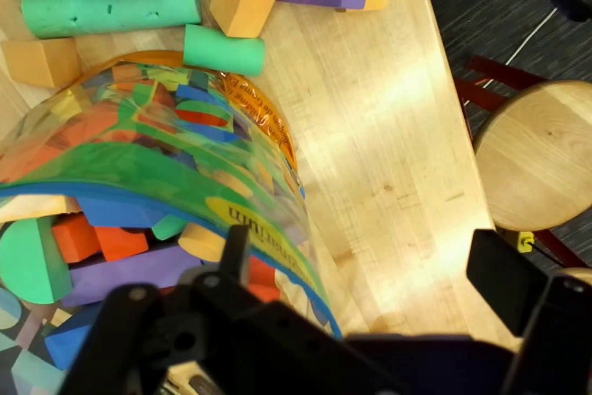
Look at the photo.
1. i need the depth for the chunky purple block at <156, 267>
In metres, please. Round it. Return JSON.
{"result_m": 0.38}
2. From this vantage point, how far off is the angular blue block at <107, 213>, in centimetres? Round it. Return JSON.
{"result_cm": 33}
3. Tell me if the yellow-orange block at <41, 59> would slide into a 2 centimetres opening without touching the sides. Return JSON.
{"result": false}
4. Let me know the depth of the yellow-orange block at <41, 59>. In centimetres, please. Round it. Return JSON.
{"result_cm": 34}
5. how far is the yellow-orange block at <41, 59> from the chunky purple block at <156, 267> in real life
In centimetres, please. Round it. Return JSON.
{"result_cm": 21}
